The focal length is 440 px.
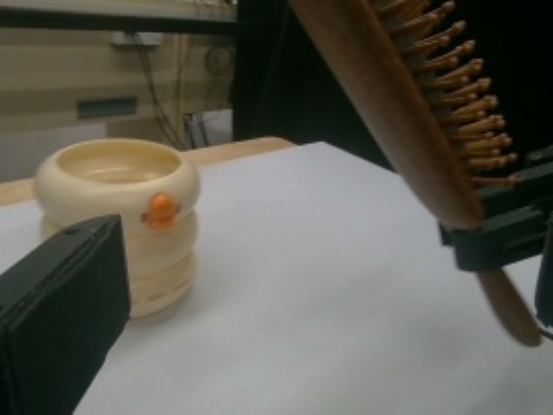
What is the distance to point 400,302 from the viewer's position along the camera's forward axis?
35.4 cm

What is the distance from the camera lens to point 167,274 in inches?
11.67

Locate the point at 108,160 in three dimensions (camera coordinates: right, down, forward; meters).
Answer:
(-0.119, -0.033, 0.314)

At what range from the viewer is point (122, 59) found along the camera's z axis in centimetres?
149.6

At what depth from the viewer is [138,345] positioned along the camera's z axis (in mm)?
281

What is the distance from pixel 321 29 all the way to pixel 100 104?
1.536 meters

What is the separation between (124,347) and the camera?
0.277 m

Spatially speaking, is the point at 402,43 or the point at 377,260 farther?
the point at 377,260

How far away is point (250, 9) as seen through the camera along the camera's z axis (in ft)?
4.577

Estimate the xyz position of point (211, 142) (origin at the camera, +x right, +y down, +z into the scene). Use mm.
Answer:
(-292, -295, 2002)

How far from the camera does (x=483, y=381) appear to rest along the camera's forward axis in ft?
0.945

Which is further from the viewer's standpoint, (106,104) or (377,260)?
(106,104)

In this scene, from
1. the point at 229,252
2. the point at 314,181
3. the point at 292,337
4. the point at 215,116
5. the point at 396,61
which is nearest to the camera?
the point at 396,61

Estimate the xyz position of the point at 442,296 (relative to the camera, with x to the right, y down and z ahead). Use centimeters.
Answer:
(14.0, 7.5, 36.7)

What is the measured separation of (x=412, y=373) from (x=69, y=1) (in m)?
1.411

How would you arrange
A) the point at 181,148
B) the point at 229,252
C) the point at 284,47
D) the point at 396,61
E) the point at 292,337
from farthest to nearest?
the point at 181,148 → the point at 284,47 → the point at 229,252 → the point at 292,337 → the point at 396,61

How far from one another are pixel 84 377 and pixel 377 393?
23.1 centimetres

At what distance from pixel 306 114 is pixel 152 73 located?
1.892ft

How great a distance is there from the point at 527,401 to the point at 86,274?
0.300 meters

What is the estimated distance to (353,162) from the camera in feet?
2.062

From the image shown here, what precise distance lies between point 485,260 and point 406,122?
83 millimetres

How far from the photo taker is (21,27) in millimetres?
972
